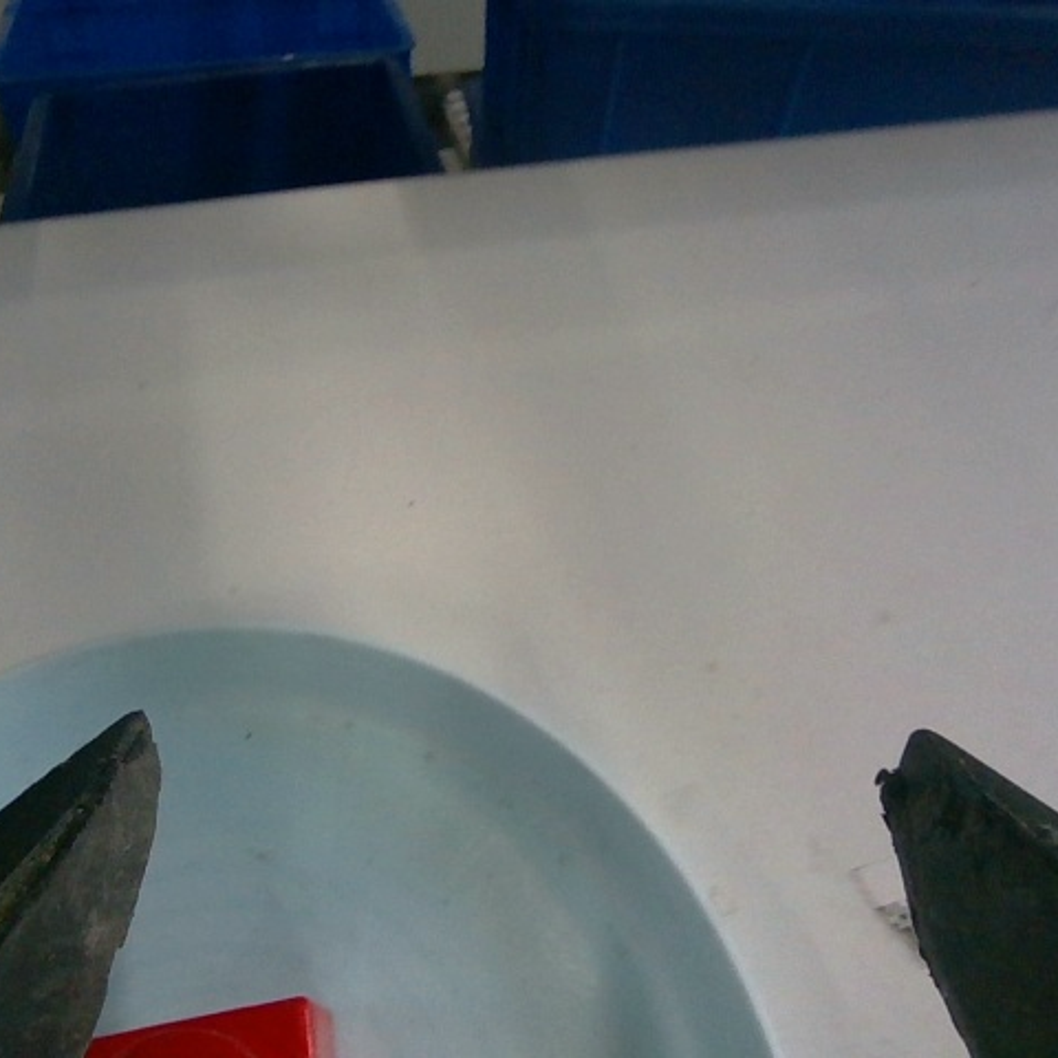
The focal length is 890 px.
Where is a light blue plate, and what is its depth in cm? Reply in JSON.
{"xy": [384, 840], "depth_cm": 16.3}
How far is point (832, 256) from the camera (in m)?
0.266
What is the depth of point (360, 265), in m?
0.258
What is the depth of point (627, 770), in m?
0.175
